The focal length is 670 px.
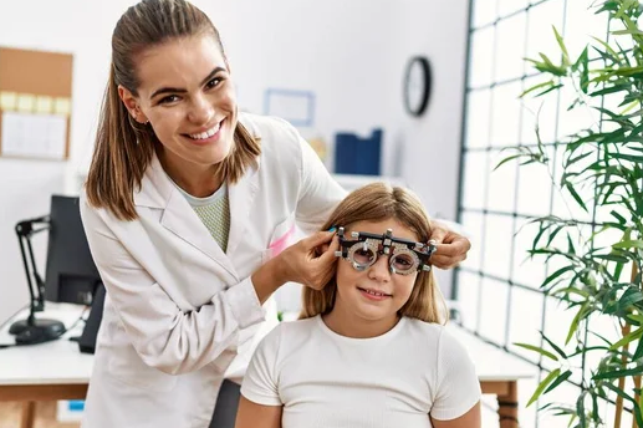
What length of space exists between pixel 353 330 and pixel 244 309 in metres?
0.25

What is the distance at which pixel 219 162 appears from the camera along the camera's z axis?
1430 mm

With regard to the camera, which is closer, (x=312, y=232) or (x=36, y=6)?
(x=312, y=232)

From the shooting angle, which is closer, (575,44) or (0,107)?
(575,44)

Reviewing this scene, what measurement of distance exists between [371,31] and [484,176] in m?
1.42

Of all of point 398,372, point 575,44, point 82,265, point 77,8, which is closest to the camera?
point 398,372

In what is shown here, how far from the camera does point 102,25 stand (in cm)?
387

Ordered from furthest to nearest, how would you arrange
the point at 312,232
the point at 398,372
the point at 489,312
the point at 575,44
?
the point at 489,312
the point at 575,44
the point at 312,232
the point at 398,372

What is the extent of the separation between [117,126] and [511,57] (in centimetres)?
223

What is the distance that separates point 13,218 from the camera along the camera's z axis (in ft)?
12.4

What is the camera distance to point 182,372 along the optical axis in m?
1.41

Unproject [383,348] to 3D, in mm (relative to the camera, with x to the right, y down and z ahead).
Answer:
(133, 288, 1426)

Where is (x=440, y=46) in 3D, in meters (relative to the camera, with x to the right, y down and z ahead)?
(0.65, -0.91, 3.67)

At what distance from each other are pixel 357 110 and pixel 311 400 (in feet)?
10.0

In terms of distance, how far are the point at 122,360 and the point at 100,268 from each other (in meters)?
0.22

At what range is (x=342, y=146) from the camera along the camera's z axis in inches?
158

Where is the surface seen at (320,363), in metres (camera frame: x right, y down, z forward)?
(0.00, 0.32, 1.42)

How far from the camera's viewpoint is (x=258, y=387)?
1419 millimetres

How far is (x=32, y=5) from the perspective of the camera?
3760mm

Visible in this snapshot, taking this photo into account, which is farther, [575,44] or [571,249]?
[575,44]

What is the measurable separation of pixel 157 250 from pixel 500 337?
2.15 m

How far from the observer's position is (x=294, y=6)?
411 cm

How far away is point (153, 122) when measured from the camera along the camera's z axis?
126 cm
